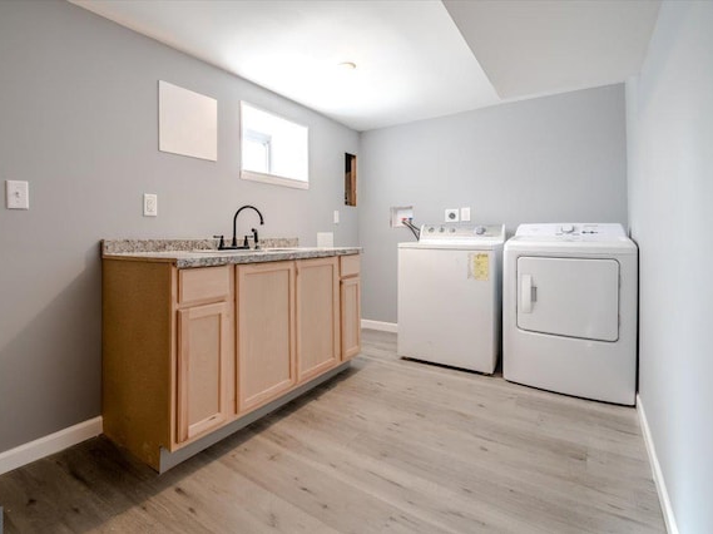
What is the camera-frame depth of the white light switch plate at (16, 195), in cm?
159.4
